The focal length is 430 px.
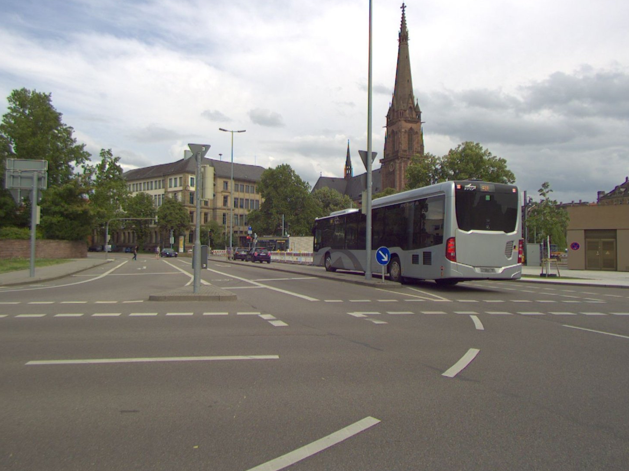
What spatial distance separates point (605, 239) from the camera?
106ft

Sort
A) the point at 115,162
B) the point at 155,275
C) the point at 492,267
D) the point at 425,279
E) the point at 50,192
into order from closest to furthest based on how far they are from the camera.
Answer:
the point at 492,267 → the point at 425,279 → the point at 155,275 → the point at 50,192 → the point at 115,162

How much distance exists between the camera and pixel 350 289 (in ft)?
40.2

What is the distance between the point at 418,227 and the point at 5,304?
11.6 meters

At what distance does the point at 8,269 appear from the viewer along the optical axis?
19.1m

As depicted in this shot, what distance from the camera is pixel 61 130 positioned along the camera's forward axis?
5474 centimetres

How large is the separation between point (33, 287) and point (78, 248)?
1984 inches

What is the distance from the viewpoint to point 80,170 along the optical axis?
191 feet

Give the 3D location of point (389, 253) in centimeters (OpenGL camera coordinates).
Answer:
(278, -63, -1635)

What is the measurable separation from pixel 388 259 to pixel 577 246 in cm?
2326

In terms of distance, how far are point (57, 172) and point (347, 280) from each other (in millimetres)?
71384

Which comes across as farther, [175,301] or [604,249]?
[604,249]

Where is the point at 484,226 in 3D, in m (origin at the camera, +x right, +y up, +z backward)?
(4.88, 0.27, -12.80)

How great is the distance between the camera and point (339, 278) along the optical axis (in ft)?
52.3

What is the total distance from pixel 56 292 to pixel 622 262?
34.9m

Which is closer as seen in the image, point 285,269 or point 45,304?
point 45,304

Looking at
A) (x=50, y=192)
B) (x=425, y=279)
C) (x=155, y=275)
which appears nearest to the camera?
(x=425, y=279)

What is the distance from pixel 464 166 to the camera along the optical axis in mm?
77140

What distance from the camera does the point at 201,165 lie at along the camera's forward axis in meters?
10.7

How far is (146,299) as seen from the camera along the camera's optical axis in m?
9.19

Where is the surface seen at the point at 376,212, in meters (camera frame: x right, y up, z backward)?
(2.38, 0.88, -16.88)

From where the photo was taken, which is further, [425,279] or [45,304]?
[425,279]

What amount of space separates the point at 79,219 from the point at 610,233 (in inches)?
2249
